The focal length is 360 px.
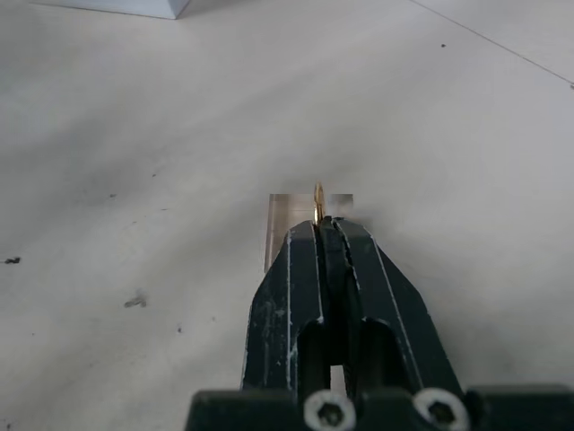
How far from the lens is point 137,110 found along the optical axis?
17.0 centimetres

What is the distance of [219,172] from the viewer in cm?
14.6

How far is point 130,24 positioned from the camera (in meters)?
0.21

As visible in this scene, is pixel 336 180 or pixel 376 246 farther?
pixel 336 180

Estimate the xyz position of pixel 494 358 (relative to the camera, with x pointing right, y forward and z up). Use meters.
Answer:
(0.062, 0.102, -0.042)

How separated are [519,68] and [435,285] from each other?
0.12m

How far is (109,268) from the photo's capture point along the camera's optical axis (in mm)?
129

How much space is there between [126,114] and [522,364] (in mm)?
185

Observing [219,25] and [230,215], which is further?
[219,25]

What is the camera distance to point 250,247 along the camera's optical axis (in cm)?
12.6

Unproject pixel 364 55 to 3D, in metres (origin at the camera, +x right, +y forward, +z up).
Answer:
(0.041, 0.174, 0.079)

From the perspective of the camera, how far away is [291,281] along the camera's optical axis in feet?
0.22

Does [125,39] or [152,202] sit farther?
[125,39]

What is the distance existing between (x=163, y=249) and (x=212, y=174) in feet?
0.12

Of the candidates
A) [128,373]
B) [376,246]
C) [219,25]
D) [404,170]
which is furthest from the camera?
[219,25]

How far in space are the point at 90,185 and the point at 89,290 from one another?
1.91 inches

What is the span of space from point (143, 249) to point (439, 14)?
0.19m

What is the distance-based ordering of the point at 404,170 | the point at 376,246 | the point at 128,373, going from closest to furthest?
the point at 376,246, the point at 128,373, the point at 404,170

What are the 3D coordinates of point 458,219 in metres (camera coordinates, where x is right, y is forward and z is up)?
(0.063, 0.125, -0.002)

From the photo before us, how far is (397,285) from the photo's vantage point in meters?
0.07

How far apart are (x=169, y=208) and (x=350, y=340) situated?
99 millimetres

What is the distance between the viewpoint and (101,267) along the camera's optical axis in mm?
130

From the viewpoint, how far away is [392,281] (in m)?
0.07
